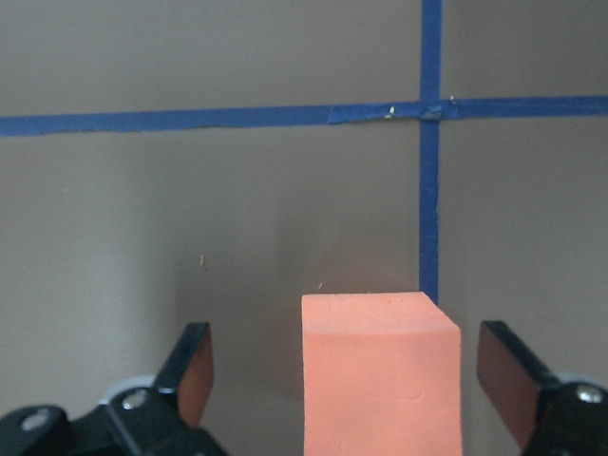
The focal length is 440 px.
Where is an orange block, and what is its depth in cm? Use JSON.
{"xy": [383, 351], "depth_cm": 15.1}
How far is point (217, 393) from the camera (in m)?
0.215
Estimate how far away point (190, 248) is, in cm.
21.1
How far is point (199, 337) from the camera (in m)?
0.129
